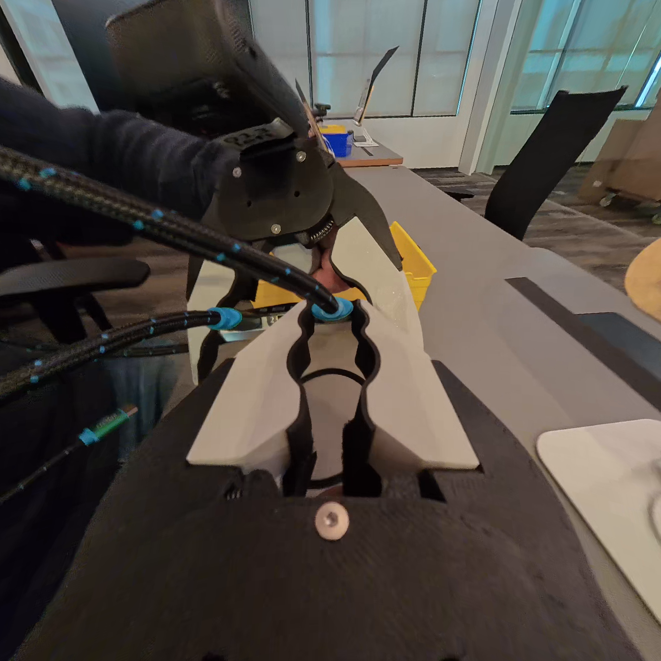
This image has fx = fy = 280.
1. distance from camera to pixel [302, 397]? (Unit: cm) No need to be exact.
Roughly 8 cm from the viewpoint.
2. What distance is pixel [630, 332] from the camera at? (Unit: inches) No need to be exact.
I'd estimate 17 in.
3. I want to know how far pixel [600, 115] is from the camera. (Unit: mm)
783 mm, roughly.
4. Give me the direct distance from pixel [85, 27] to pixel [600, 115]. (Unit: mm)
Close to 3993 mm.
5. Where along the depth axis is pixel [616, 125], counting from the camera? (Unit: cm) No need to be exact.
Around 290 cm.
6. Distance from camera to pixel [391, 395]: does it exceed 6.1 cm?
Yes
